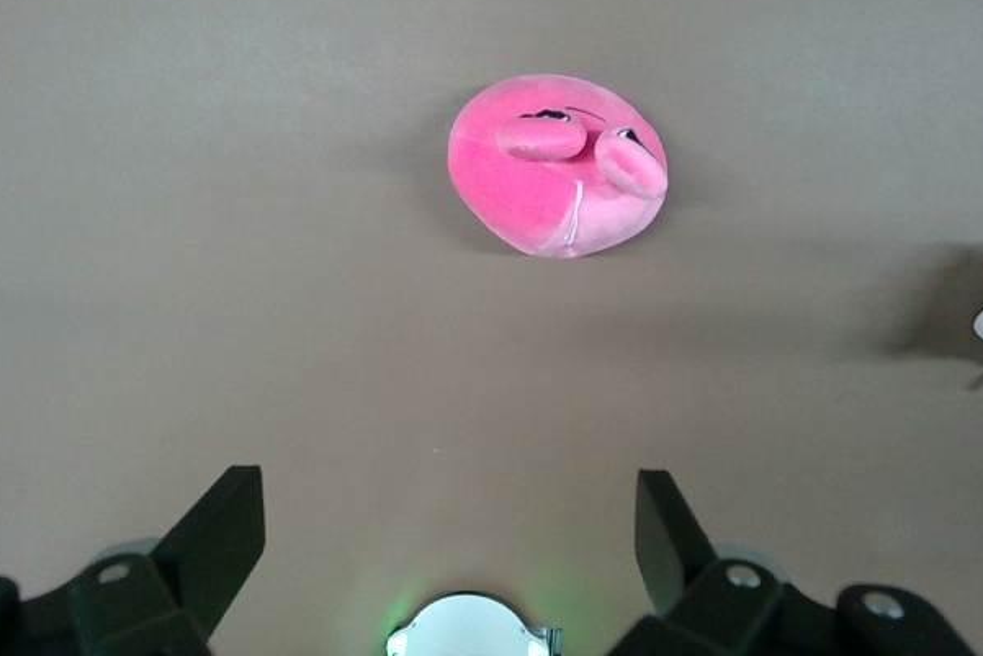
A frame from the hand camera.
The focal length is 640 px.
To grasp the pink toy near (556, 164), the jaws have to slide right.
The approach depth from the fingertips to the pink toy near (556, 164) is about 31 centimetres.
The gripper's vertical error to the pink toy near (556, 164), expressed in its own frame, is 11 centimetres up.
